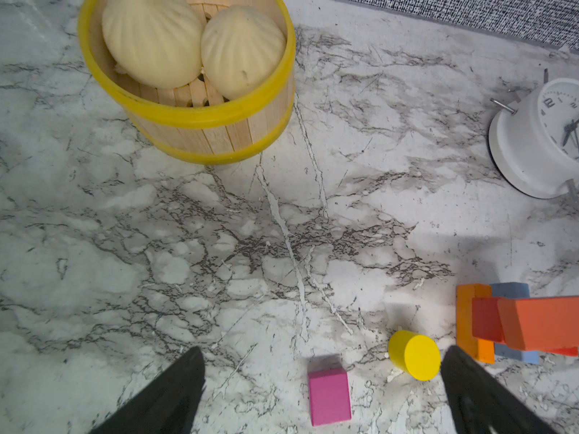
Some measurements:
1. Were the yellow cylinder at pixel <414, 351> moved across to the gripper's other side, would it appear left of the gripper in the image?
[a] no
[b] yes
b
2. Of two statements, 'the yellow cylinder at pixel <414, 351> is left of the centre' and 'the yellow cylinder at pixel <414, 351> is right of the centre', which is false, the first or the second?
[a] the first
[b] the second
a
